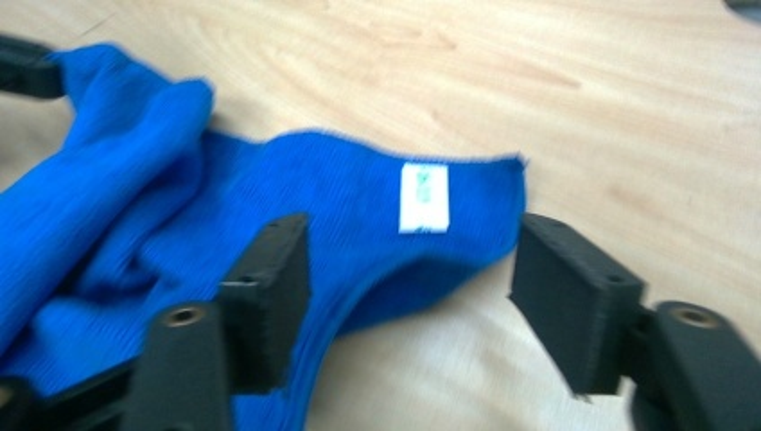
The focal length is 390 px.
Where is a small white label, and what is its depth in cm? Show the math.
Location: (424, 202)
Endpoints: (401, 198), (447, 198)
Size in the image = 447 - 401 = 46 px
Physical size: about 2.1 cm
Depth = focal length * physical size / size in the image = 390 * 2.1 / 46 = 17.8 cm
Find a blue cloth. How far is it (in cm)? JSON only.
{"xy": [133, 216], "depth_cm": 16.8}
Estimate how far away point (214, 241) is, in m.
0.17
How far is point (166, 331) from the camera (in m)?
0.06
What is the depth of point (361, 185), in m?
0.18
